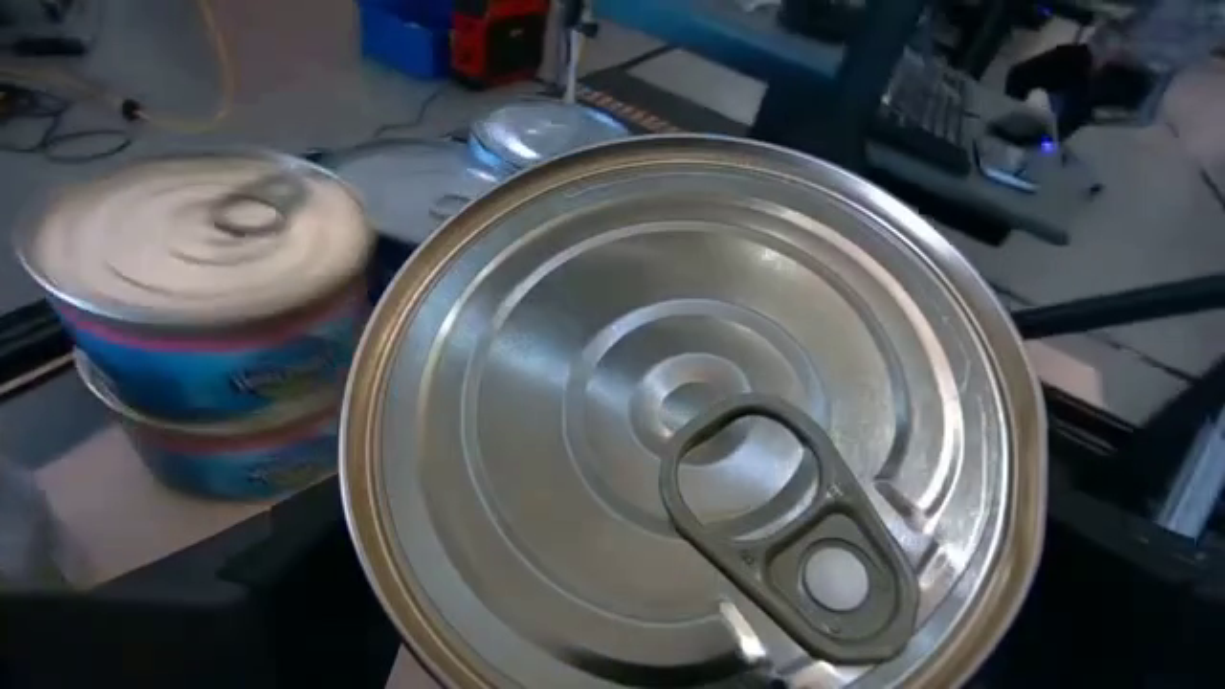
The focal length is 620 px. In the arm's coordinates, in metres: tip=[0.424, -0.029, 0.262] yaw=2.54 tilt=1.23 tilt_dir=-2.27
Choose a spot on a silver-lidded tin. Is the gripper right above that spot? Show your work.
Silver-lidded tin: pixel (695, 439)
Going straight down, the gripper lands at: (674, 458)
Offset right in the picture ≈ -0.007 m (measured parallel to the ground, though from here the point appears right of the landing spot)
Offset up in the picture ≈ -0.020 m (measured parallel to the ground, though from here the point appears above the landing spot)
Picture right, in the arm's axes = (cos(yaw), sin(yaw)) = (cos(2.54), sin(2.54)) = (-0.824, 0.566)
Picture up, in the arm's axes = (-sin(yaw), cos(yaw)) = (-0.566, -0.824)
Move = offset right × picture right + offset up × picture up = -0.007 × (-0.824, 0.566) + (-0.020) × (-0.566, -0.824) = (0.017, 0.013) m
Goal = tip + move = (0.424, -0.029) + (0.017, 0.013) = (0.441, -0.016) m
Distance to move = √(0.017² + 0.013²) = 0.021 m
Lined up (within 0.02 m)? 0.021 ≥ 0.02, so no
